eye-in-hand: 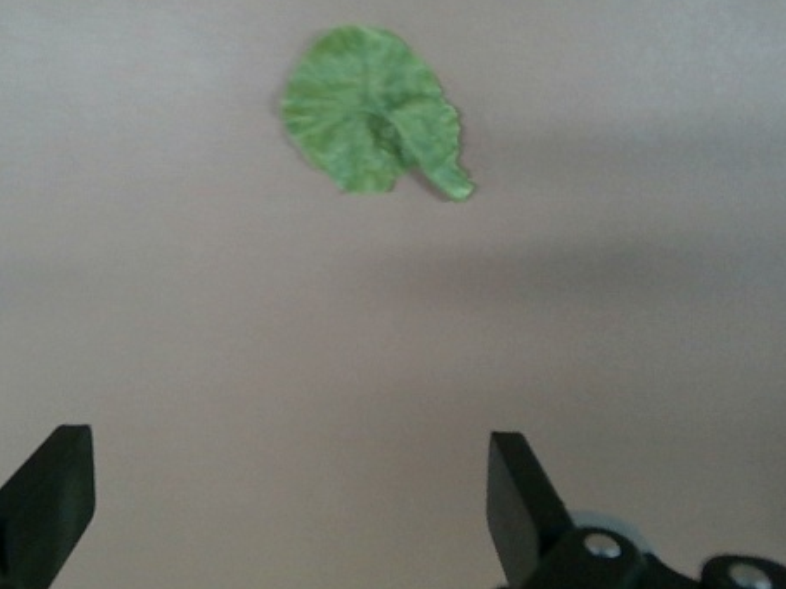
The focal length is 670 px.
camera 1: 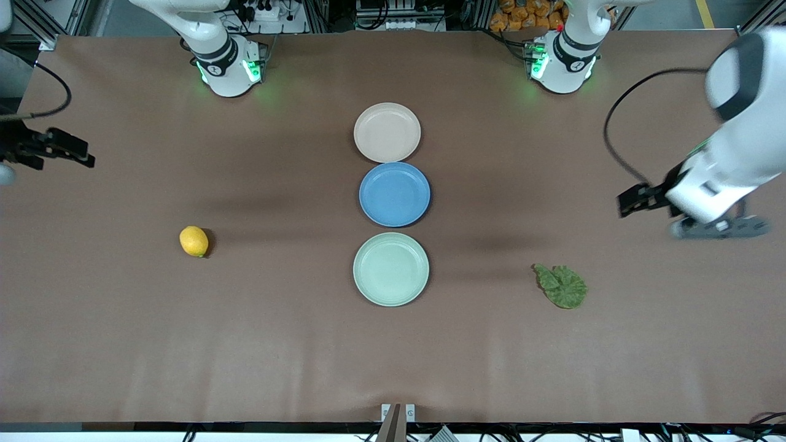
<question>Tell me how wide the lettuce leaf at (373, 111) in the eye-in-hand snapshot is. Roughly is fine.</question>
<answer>about 4 inches</answer>
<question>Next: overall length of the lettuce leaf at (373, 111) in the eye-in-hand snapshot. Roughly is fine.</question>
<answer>about 6 inches</answer>
